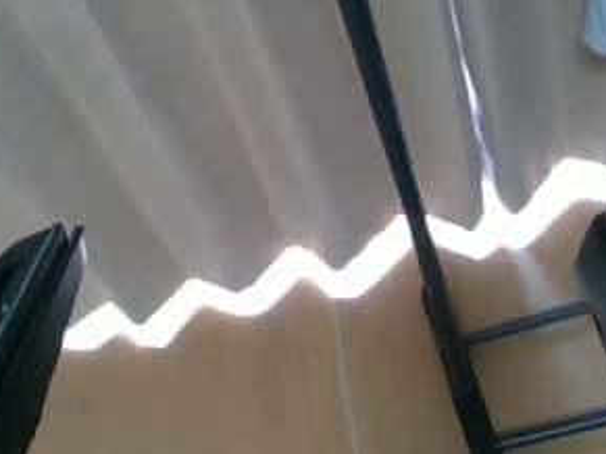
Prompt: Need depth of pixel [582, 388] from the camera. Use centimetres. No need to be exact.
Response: 84

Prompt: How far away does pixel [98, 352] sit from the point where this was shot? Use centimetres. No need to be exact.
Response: 114

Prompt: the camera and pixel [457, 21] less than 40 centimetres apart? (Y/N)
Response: N

